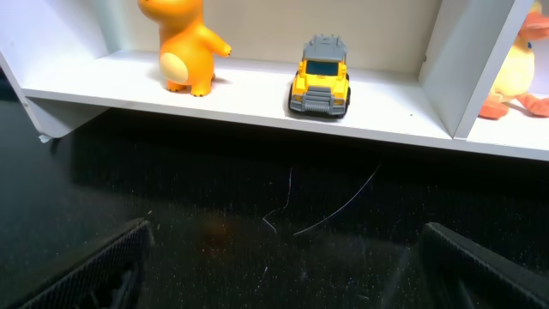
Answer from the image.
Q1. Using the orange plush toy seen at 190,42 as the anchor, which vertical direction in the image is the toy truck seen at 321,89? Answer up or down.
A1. Down

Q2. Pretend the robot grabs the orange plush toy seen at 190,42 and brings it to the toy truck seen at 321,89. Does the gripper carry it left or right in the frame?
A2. Right

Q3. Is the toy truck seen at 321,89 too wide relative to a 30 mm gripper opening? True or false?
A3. True

